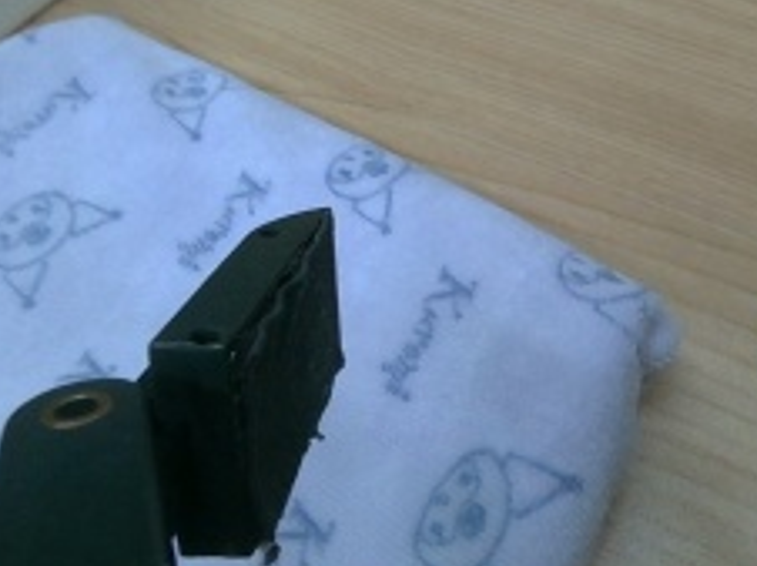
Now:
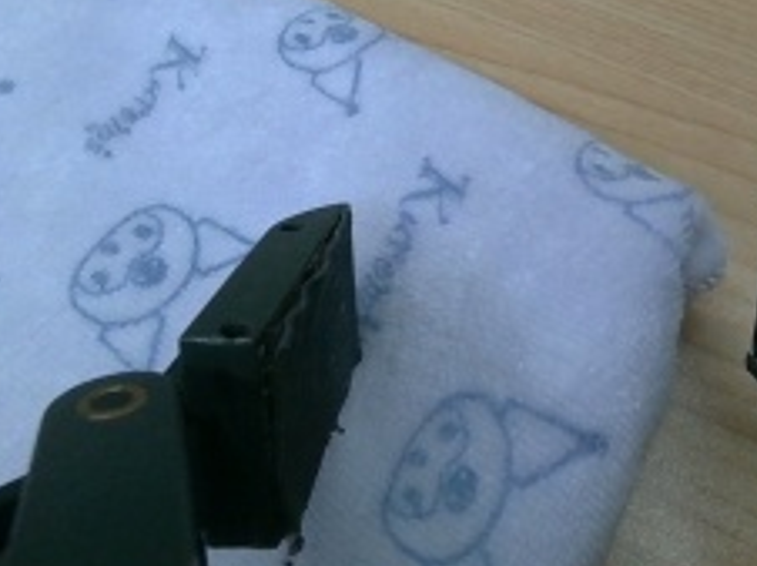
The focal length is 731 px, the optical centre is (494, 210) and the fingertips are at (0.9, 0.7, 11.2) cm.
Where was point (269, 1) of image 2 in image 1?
[318, 142]
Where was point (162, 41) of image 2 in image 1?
[235, 176]
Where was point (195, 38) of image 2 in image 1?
[261, 174]
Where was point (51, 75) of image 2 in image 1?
[151, 205]
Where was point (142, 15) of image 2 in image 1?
[219, 155]
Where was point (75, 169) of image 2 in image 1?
[171, 280]
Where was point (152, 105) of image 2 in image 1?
[229, 228]
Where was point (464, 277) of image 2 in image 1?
[473, 360]
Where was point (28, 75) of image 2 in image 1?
[133, 205]
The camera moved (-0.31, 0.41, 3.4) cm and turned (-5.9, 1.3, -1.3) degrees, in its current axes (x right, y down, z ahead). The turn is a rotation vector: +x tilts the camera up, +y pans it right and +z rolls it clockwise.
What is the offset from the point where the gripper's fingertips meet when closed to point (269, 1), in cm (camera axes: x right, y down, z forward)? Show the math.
Same point in image 1: (318, 142)
Lens distortion: small
Without the rotation = (318, 142) rotated by (5.9, -1.3, 1.3) degrees = (300, 60)
Shift in y = 60 − 1 = 59 px
Pixels from centre = 60 − 210 = -150 px
Depth = (focal length × move down − pixels from centre × move ahead) / shift = (731 × 0.41 − (-150) × 3.4) / 59 = (299.71 − (-510)) / 59 = 809.71 / 59 = 13.7 cm
Right of the camera = (x − centre x) × depth / focal length = (269 − 494) × 13.7 / 731 = -4.2 cm
Down from the camera = (y − centre y) × depth / focal length = (1 − 210) × 13.7 / 731 = -3.9 cm
From the fingertips = (right, down, depth) − fingertips = (-4.2, -3.9, 13.7) − (0.9, 0.7, 11.2) = (-5.1, -4.6, 2.5) cm
Would closing now pinch that exact spot? no
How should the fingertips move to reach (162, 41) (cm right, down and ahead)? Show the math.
Same point in image 1: (235, 176)
Lens distortion: small
Without the rotation = (235, 176) rotated by (5.9, -1.3, 1.3) degrees = (215, 93)
Shift in x = 215 − 162 = 53 px
Pixels from centre = 215 − 494 = -279 px
Depth = (focal length × move right − pixels from centre × move ahead) / shift = (731 × (-0.31) − (-279) × 3.4) / 53 = (-226.61 − (-948.6)) / 53 = 721.99 / 53 = 13.6 cm
Right of the camera = (x − centre x) × depth / focal length = (162 − 494) × 13.6 / 731 = -6.2 cm
Down from the camera = (y − centre y) × depth / focal length = (41 − 210) × 13.6 / 731 = -3.1 cm
From the fingertips = (right, down, depth) − fingertips = (-6.2, -3.1, 13.6) − (0.9, 0.7, 11.2) = (-7.1, -3.8, 2.4) cm
Would closing now pinch that exact spot? no
